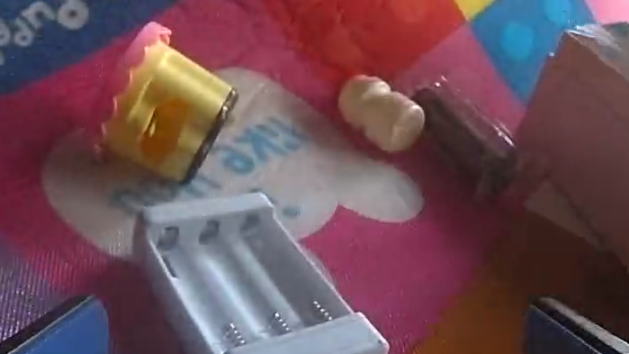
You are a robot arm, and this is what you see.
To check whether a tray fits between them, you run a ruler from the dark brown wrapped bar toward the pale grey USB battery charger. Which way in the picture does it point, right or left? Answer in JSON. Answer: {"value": "left"}
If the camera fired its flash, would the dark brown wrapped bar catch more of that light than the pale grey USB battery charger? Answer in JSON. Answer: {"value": "no"}
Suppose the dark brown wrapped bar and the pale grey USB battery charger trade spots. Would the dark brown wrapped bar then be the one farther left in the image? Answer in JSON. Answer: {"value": "yes"}
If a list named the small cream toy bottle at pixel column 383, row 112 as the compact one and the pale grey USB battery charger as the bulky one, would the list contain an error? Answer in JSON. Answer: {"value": "no"}
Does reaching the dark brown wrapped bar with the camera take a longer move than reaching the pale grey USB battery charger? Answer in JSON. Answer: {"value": "yes"}
